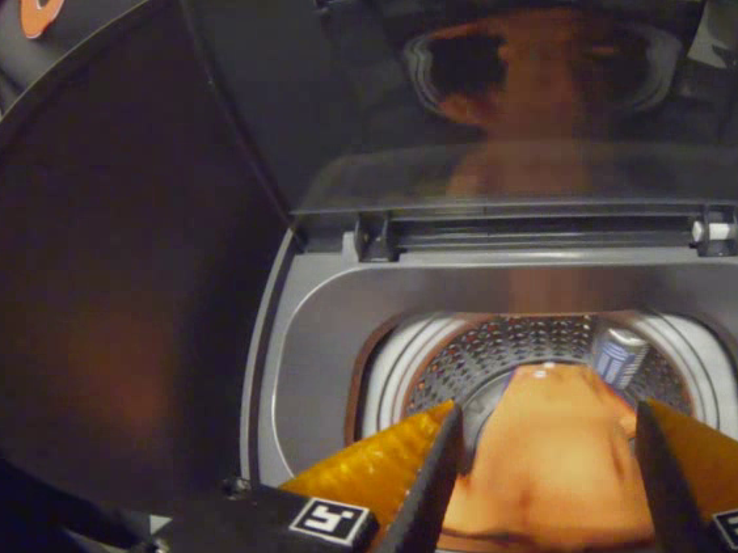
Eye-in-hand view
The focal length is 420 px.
Quick one: depth of the spot at [476, 155]? Answer: ~21.5 centimetres
Is the spot at [361, 509] at a shallower depth than the spot at [241, 50]? Answer yes or no. Answer: yes
closer to camera: the spot at [302, 135] or the spot at [604, 67]? Answer: the spot at [604, 67]
Compare the depth of the spot at [382, 484] and the spot at [726, 236]; which is closer to the camera? Answer: the spot at [382, 484]
Using depth, how far is the spot at [604, 67] from the spot at [302, 135]? Answer: ~16.9 centimetres
